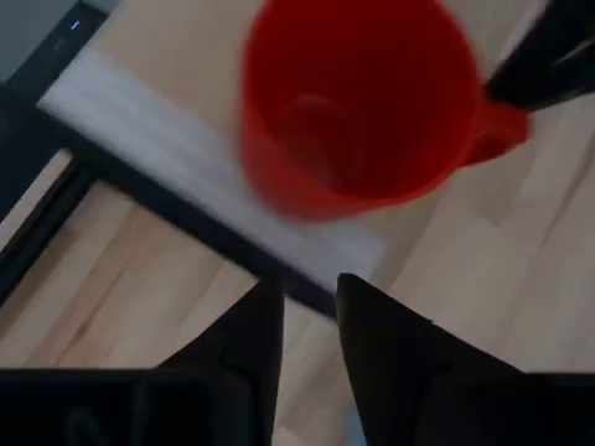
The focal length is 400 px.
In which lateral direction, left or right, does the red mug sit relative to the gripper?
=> right
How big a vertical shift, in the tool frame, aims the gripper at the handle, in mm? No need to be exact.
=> up: 42 millimetres
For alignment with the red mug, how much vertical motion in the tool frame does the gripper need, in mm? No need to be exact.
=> up: 39 millimetres
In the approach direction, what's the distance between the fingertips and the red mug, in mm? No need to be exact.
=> 117 millimetres
